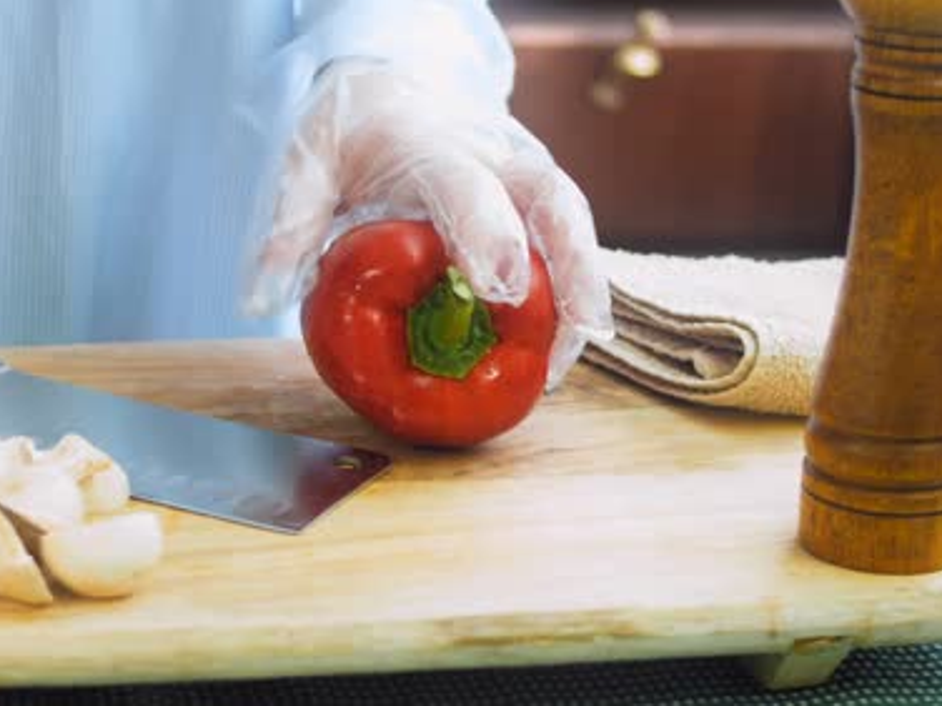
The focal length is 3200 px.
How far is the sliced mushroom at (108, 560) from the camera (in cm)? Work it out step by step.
Endpoints: (39, 561), (164, 537)
Physical size ≈ 4.0 cm
Apparent size = √((164 − 39)² + (561 − 537)²) = 127 px
Depth = focal length × physical size / apparent size = 3200 × 4.0 / 127 = 100.8 cm
